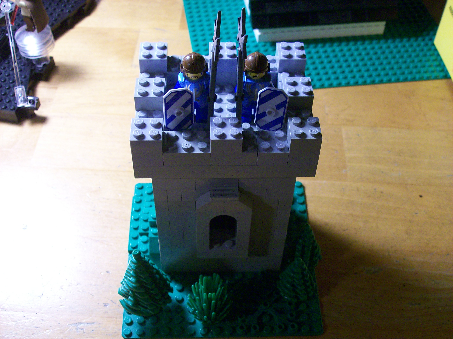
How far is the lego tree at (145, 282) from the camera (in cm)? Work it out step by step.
Edge pixels: (129, 261), (171, 300)
True span ≈ 3.5 cm
Span in pixels = √((171 - 129)² + (300 - 261)²) = 57 px
Focal length ≈ 590 px
Distance = focal length · true span / span in pixels = 590 · 3.5 / 57 = 36.2 cm
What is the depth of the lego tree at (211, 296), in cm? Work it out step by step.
Edge pixels: (208, 276), (208, 326)
True span ≈ 3.1 cm
Span in pixels = 326 - 276 = 50 px
Distance = focal length · true span / span in pixels = 590 · 3.1 / 50 = 36.6 cm
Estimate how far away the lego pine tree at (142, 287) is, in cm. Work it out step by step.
Edge pixels: (129, 262), (170, 301)
True span ≈ 3.5 cm
Span in pixels = √((170 - 129)² + (301 - 262)²) = 57 px
Distance = focal length · true span / span in pixels = 590 · 3.5 / 57 = 36.2 cm
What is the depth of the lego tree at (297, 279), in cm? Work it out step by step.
Edge pixels: (296, 257), (296, 301)
True span ≈ 2.8 cm
Span in pixels = 301 - 257 = 44 px
Distance = focal length · true span / span in pixels = 590 · 2.8 / 44 = 37.5 cm
